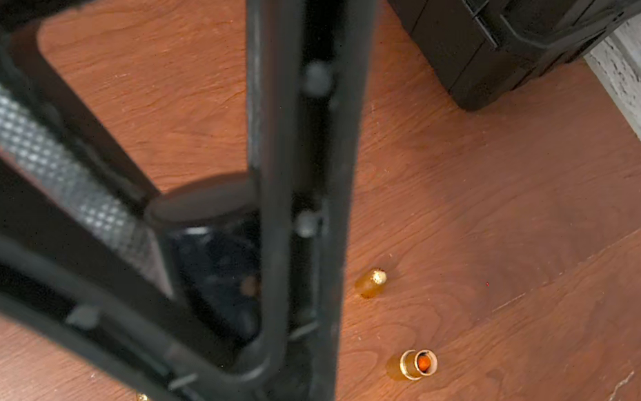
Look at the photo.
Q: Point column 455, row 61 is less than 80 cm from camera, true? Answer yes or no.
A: yes
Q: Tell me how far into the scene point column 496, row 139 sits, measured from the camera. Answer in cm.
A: 46.1 cm
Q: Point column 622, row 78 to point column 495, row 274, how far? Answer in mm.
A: 279 mm
